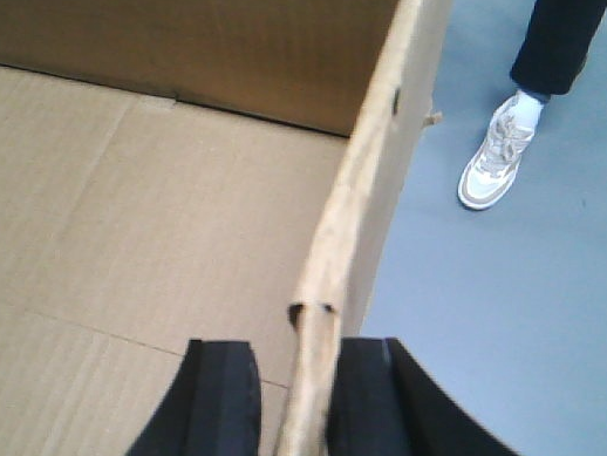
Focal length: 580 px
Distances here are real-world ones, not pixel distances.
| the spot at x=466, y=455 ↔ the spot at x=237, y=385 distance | 37 millimetres |
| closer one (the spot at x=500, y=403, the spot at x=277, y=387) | the spot at x=277, y=387 |
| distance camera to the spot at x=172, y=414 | 84 millimetres |
